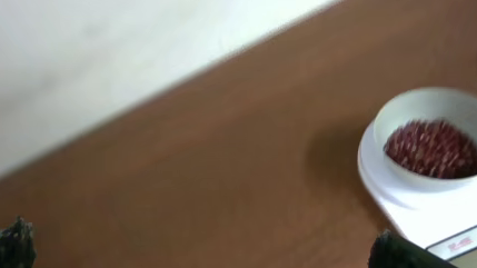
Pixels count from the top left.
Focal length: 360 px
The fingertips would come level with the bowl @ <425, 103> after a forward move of 312 mm.
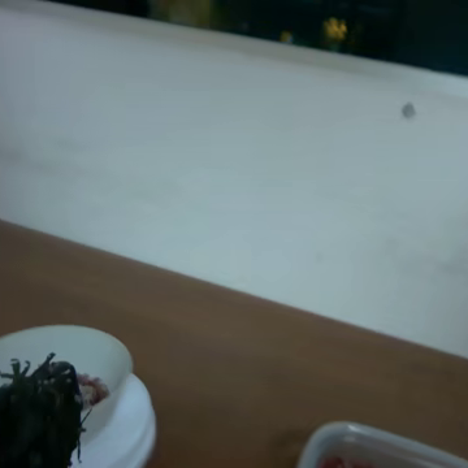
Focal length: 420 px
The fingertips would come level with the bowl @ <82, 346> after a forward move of 232 mm.
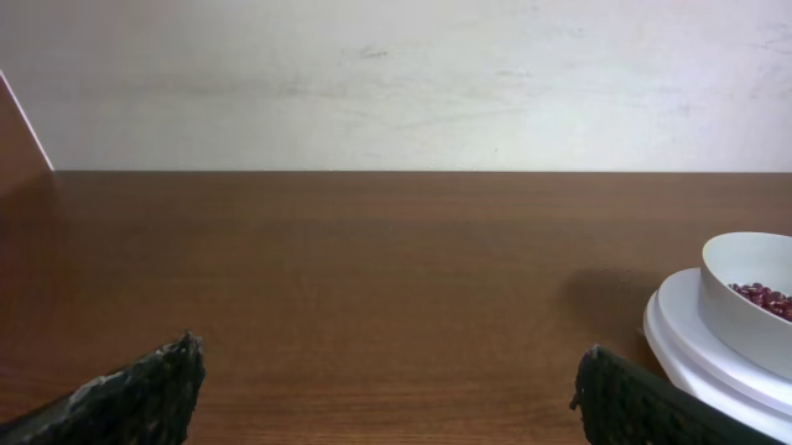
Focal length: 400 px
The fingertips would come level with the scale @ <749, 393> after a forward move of 105 mm.
